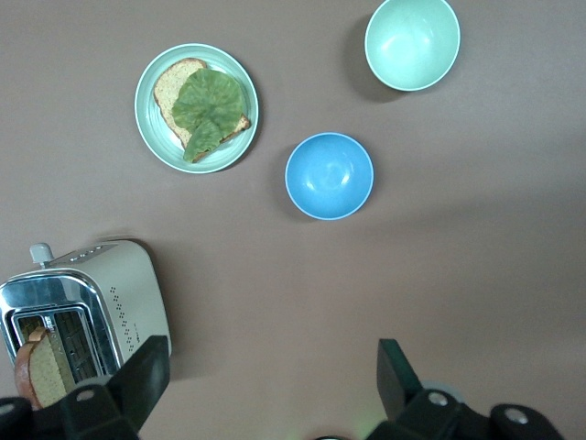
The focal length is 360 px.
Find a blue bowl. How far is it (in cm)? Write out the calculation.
Pixel: (330, 175)
Edge pixels: (285, 176), (374, 176)
Size in the image = 374 - 285 = 89 px
Actual size: about 14.0 cm
Distance = focal length * actual size / size in the image = 360 * 14.0 / 89 = 56.6 cm
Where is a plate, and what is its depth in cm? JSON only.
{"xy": [225, 70], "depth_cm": 55.8}
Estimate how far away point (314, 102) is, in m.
0.578
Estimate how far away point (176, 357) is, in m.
0.678
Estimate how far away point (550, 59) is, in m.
0.551
